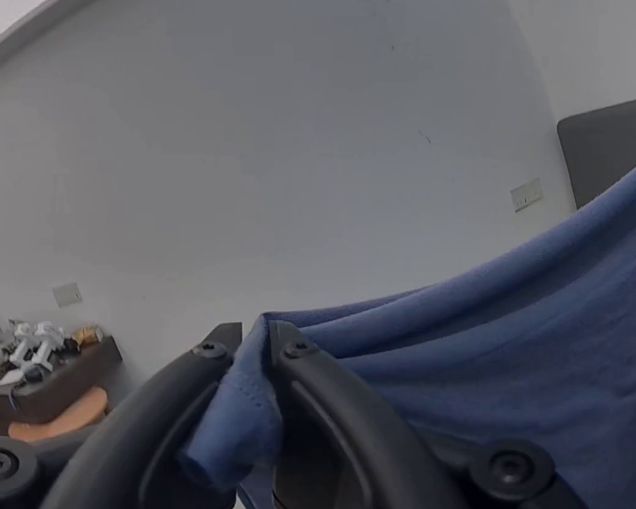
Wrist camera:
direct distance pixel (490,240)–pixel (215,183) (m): 1.20
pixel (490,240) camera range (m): 1.43
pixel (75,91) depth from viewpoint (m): 1.23
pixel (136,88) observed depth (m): 1.24
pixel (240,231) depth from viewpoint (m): 1.39
